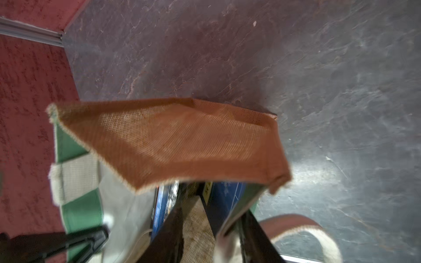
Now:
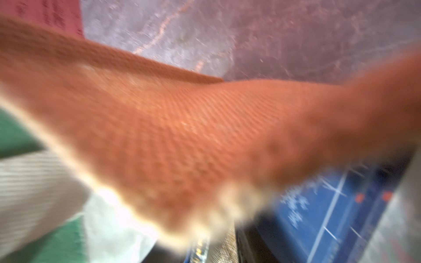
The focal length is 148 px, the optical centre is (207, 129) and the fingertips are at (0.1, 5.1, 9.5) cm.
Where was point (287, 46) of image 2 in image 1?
[203, 81]
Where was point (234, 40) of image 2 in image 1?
[174, 84]
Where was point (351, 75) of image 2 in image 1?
[237, 90]
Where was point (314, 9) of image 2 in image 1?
[209, 59]
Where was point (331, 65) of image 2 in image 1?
[227, 87]
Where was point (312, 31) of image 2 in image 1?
[212, 70]
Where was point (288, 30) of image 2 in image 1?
[200, 73]
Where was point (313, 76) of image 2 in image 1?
[221, 95]
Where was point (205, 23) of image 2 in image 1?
[156, 78]
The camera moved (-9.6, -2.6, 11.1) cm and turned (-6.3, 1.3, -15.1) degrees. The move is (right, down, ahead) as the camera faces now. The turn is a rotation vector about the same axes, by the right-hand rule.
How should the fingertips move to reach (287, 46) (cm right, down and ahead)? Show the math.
In image 1: (203, 81)
Lens distortion: small
Corrected for the turn = (203, 81) rotated by (6.3, -1.3, 15.1) degrees = (215, 63)
Shift in x = 215 - 287 = -72 px
Pixels from centre = 215 - 207 = 8 px
Depth = (focal length * move right - pixels from centre * move ahead) / shift = (148 * (-9.6) - 8 * 11.1) / (-72) = (-1420.8 - 88.8) / (-72) = -1509.6 / (-72) = 21.0 cm
Right of the camera ~ 11.3 cm
Down from the camera ~ -11.0 cm
Offset = (right, down, depth) - fingertips = (11.3, -11.0, 21.0) - (0.1, 5.1, 9.5) = (11.2, -16.1, 11.5) cm
Would closing now pinch that exact spot? no
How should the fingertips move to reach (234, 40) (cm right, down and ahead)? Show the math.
In image 1: (174, 84)
Lens distortion: small
Corrected for the turn = (174, 84) rotated by (6.3, -1.3, 15.1) degrees = (185, 57)
Shift in x = 185 - 234 = -49 px
Pixels from centre = 185 - 207 = -22 px
Depth = (focal length * move right - pixels from centre * move ahead) / shift = (148 * (-9.6) - (-22) * 11.1) / (-49) = (-1420.8 - (-244.2)) / (-49) = -1176.6 / (-49) = 24.0 cm
Right of the camera ~ 4.3 cm
Down from the camera ~ -13.4 cm
Offset = (right, down, depth) - fingertips = (4.3, -13.4, 24.0) - (0.1, 5.1, 9.5) = (4.2, -18.5, 14.5) cm
Would closing now pinch that exact spot? no
